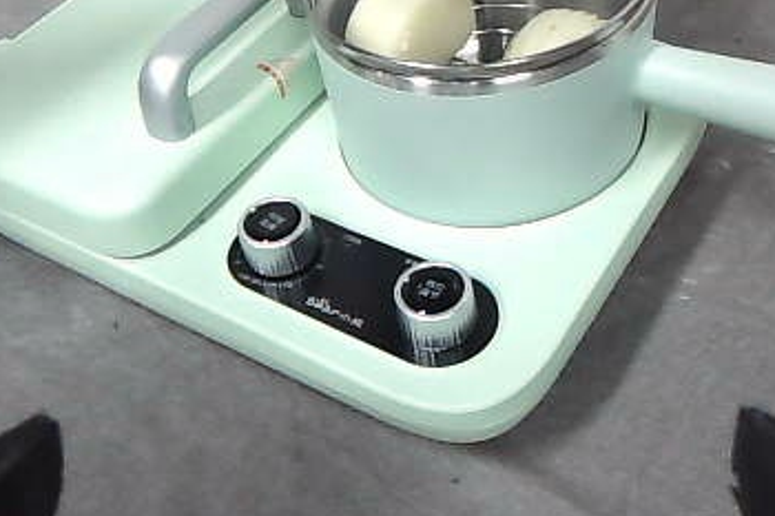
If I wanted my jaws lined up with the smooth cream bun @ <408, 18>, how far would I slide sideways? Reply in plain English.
I'd say 0.2 in right.

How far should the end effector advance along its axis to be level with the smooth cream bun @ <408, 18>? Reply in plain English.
That'd be 14.0 in.

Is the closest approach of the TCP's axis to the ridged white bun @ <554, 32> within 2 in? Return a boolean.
false

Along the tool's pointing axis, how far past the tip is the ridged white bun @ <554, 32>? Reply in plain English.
About 12.7 in, forward only.

